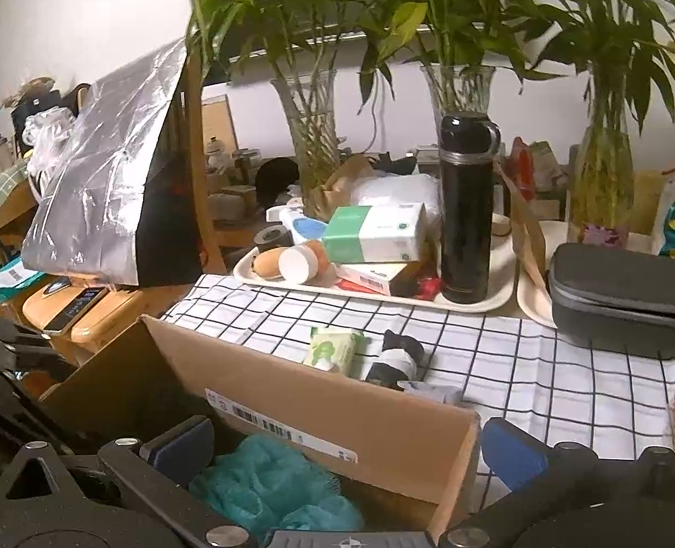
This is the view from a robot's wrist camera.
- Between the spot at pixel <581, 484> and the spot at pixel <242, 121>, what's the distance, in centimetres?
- 150.8 centimetres
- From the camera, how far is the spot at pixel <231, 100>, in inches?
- 53.9 inches
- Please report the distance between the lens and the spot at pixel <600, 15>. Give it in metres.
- 0.376 metres
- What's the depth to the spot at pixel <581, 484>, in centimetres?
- 6.5 centimetres
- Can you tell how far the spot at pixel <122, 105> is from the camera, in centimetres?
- 83.3 centimetres
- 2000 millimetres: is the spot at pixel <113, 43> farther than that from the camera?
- no
